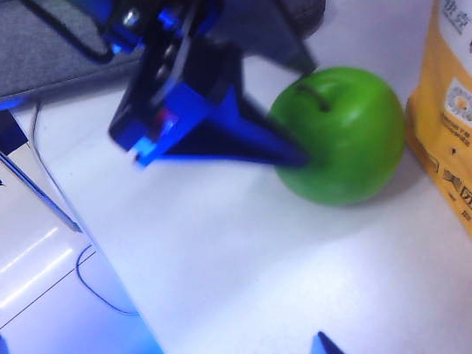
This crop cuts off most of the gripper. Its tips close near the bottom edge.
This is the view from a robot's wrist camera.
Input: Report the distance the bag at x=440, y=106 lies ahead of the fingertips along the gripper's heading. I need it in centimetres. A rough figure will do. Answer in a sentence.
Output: Along the tool axis, the bag at x=440, y=106 sits beyond the tool tip by 13 centimetres.
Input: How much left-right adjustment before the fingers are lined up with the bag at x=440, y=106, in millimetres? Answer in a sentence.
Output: The left/right displacement of the bag at x=440, y=106 relative to the tool tip is 129 millimetres to the right.
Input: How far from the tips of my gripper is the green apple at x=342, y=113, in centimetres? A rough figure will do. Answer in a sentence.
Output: Measured at the fingertips, my distance to the green apple at x=342, y=113 is 16 centimetres.
